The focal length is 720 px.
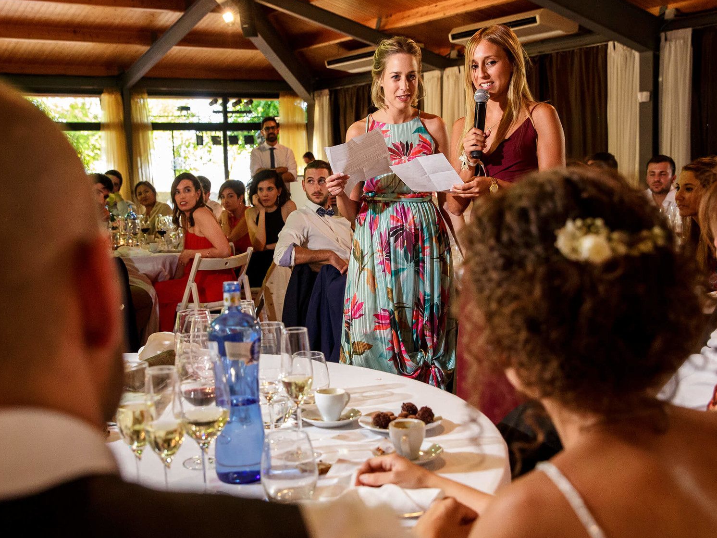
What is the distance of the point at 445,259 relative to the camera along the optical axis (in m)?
3.03

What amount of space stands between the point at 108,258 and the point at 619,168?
8272 mm

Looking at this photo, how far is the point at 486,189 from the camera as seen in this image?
274 cm

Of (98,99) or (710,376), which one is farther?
(98,99)

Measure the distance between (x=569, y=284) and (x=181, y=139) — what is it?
503 inches

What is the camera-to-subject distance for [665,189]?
6.20 meters

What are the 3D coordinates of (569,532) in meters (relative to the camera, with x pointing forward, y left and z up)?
(0.75, -0.22, -0.27)

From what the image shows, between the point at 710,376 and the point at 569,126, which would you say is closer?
the point at 710,376

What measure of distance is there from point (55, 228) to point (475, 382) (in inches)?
24.9

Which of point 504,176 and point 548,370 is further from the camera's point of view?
point 504,176

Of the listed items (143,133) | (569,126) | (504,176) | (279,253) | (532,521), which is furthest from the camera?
(143,133)

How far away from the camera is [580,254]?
795mm

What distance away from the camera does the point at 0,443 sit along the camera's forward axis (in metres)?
0.42

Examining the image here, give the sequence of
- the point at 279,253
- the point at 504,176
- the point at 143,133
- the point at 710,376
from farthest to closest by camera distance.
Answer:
the point at 143,133 > the point at 279,253 > the point at 504,176 > the point at 710,376

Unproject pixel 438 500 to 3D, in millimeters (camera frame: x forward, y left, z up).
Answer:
(1150, -126, -367)

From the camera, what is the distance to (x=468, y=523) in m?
1.07

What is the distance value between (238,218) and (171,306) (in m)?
1.90

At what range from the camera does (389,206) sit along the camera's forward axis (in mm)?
2992

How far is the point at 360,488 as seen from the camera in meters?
1.19

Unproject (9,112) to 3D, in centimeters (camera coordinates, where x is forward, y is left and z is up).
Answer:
(48, 23, 10)

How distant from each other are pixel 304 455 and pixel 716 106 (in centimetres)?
782

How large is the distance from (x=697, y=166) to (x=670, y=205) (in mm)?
1039

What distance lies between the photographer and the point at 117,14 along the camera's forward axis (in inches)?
372
